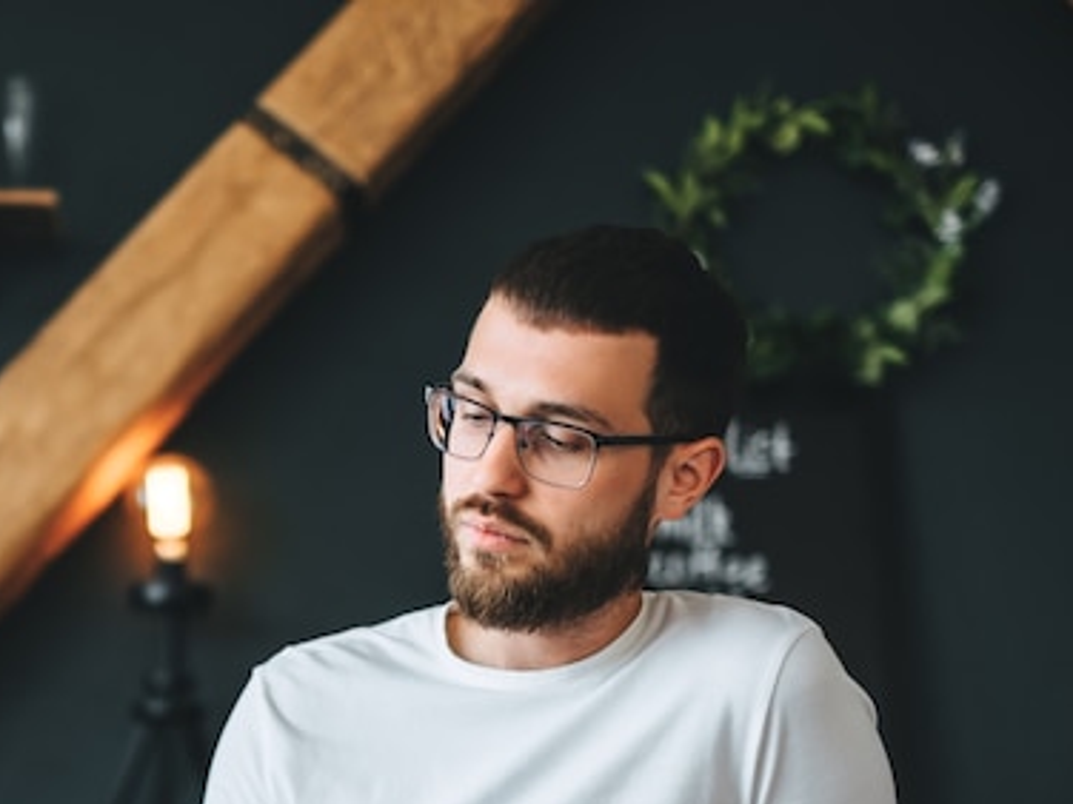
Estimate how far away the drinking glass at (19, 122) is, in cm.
397.5
